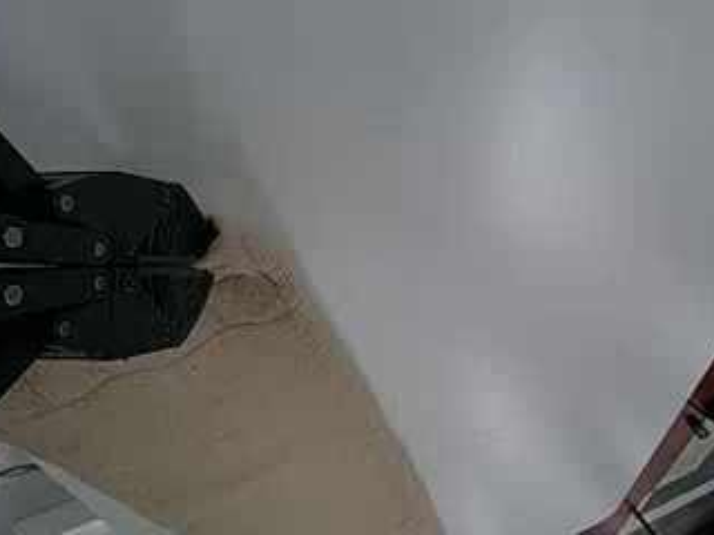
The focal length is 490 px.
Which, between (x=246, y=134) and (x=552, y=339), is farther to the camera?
(x=552, y=339)

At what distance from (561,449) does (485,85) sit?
18.11 inches

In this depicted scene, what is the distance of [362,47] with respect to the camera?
184mm

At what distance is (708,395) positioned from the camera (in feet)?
10.649

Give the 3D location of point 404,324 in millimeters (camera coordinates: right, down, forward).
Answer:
(30, 35, 297)

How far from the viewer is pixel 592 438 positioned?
546 millimetres

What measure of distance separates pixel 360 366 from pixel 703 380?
3.634 meters

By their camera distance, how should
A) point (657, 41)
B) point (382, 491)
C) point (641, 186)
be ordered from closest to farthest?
point (657, 41), point (641, 186), point (382, 491)

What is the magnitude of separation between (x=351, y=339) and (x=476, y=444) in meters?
0.227

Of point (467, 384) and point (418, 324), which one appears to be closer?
point (418, 324)

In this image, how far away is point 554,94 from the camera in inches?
8.92

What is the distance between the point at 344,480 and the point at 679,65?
36.0cm

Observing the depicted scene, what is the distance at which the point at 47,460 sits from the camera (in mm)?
260

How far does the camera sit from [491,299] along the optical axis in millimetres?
312

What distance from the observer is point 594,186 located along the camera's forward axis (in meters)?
0.278

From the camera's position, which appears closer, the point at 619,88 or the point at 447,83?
the point at 447,83

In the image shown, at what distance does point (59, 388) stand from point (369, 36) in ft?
0.700

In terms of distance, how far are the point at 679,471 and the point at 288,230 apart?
5212 mm

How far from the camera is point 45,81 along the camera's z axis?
156 millimetres

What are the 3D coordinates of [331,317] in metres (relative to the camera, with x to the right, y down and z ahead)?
(-0.014, 0.028, 0.270)

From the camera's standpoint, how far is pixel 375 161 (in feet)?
0.712

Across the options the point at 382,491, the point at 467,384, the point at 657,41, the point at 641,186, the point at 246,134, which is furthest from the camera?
the point at 382,491

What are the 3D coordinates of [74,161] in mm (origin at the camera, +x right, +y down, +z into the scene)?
(-99, -37, 172)
